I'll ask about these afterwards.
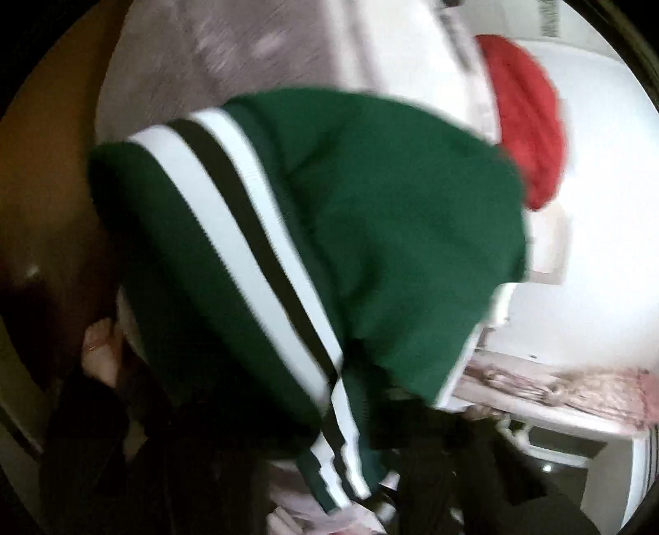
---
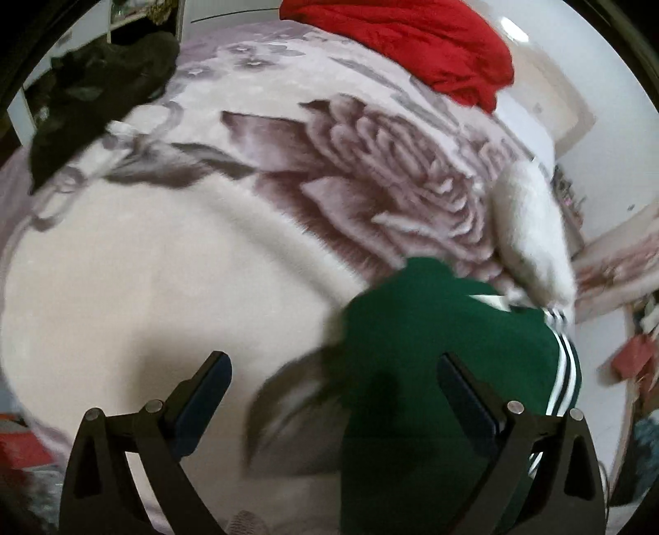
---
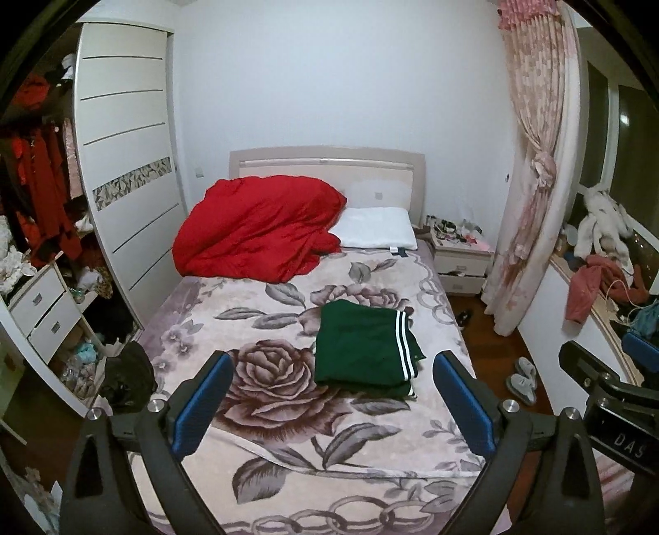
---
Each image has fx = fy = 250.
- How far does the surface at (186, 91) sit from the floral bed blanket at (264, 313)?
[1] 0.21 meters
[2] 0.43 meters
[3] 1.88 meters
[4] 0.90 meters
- 3
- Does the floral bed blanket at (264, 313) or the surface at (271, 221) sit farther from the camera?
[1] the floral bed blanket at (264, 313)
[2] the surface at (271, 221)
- 2
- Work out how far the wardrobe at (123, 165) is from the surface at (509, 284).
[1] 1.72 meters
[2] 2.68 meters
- 2
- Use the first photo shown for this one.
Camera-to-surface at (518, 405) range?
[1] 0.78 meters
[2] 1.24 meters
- 2
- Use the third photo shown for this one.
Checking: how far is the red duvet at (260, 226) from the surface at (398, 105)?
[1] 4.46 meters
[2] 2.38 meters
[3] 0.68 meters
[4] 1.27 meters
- 4
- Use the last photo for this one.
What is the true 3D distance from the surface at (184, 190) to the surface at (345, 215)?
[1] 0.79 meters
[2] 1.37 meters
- 2
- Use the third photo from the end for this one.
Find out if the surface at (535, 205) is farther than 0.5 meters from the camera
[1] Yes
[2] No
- 1
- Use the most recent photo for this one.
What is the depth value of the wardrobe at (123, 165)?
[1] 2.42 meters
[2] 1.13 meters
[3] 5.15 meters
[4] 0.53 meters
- 2
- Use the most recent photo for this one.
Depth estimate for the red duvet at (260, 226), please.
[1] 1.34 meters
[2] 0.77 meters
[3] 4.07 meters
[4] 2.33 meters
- 1
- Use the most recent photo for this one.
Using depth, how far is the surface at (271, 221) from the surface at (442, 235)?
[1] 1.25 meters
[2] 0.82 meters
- 1
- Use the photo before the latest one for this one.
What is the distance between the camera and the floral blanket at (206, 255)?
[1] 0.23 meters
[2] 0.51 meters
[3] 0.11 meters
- 1
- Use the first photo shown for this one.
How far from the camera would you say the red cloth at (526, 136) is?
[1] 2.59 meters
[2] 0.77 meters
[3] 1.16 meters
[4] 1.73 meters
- 2
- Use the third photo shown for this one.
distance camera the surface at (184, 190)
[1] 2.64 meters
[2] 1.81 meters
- 2
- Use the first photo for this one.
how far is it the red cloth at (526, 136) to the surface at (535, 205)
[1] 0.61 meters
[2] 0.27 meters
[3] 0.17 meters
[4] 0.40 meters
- 1
